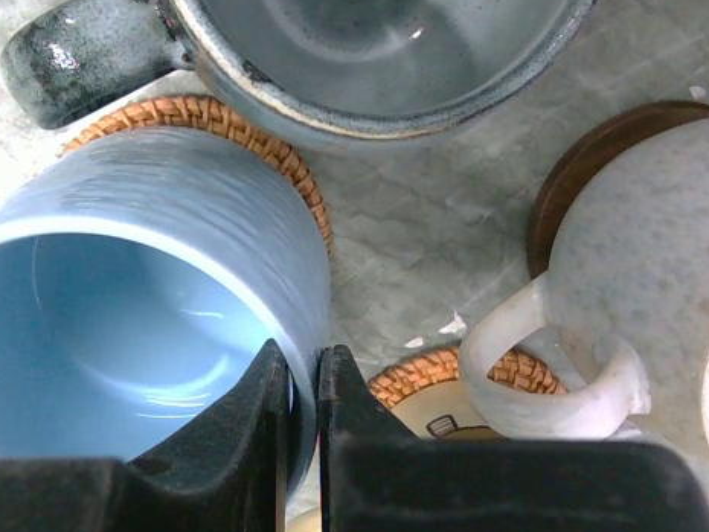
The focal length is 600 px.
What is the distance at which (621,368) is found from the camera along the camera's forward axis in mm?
147

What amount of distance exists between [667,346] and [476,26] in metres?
0.092

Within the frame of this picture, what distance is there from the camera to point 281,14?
17.8 centimetres

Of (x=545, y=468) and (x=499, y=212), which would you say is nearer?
(x=545, y=468)

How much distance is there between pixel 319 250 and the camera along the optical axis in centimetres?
17.7

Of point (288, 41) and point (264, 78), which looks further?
point (288, 41)

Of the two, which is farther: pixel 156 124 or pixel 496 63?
pixel 156 124

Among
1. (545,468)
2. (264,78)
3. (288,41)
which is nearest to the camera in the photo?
(545,468)

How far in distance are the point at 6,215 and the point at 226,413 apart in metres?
0.060

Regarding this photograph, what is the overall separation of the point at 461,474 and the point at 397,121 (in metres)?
0.085

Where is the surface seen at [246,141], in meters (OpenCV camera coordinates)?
(-0.035, -0.040, 0.191)

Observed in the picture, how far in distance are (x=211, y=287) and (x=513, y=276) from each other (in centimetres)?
10.9

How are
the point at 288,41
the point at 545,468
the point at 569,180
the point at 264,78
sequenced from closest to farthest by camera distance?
the point at 545,468 < the point at 264,78 < the point at 288,41 < the point at 569,180

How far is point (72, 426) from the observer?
0.171 metres

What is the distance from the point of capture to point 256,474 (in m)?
0.086

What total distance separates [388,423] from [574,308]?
9.9 centimetres

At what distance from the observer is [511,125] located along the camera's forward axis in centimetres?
20.4

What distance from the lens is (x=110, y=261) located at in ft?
0.628

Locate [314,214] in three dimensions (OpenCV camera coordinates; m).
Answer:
(-0.013, -0.017, 0.200)

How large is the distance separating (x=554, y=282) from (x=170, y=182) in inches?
4.65

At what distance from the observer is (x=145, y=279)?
19.8 centimetres

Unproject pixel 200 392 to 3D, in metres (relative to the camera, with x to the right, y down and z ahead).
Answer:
(-0.052, 0.043, 0.200)

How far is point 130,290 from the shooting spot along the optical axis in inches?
7.72
